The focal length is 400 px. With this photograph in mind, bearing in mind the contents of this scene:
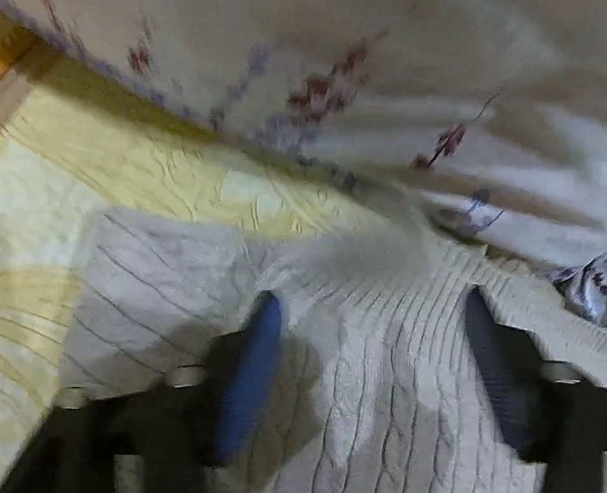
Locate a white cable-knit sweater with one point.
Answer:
[375, 456]

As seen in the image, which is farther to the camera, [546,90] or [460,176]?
[460,176]

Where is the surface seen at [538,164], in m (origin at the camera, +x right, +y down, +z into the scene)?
(0.094, -0.031, 0.139)

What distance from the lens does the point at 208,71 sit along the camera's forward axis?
118 mm

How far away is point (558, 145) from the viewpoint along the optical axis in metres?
0.13

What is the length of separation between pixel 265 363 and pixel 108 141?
0.361 ft

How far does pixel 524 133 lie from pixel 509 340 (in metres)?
0.09

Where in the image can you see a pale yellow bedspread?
[16, 279]

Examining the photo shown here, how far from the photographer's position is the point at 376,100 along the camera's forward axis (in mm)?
123

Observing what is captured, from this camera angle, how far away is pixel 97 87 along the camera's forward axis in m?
0.15

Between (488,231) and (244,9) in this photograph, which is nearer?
(244,9)

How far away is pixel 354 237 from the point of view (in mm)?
177

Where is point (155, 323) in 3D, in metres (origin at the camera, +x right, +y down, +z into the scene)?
(-0.046, 0.024, 0.117)

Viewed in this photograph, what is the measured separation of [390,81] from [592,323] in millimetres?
252

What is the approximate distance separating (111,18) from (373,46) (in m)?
0.08

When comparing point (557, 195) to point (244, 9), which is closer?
point (244, 9)

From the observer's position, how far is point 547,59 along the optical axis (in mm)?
94

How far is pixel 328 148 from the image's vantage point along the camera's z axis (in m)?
0.15

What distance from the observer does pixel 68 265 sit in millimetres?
127
